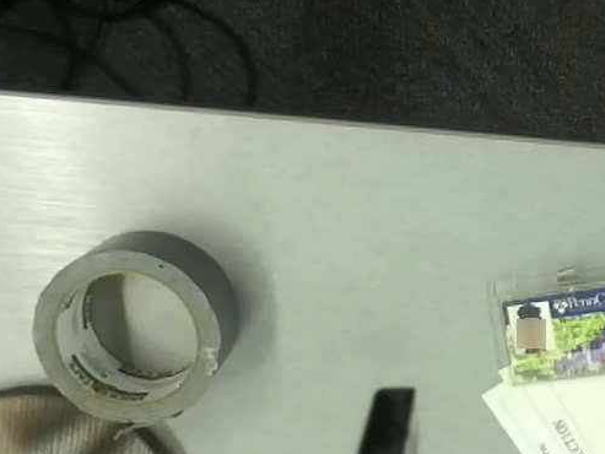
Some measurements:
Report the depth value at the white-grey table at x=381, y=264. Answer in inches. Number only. 21.6
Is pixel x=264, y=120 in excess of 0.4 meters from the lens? yes
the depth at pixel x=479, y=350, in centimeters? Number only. 55.1
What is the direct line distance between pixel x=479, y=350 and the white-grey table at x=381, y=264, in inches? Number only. 3.2
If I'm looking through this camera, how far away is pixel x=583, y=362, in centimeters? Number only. 52.8
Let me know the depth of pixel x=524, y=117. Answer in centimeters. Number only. 127.2
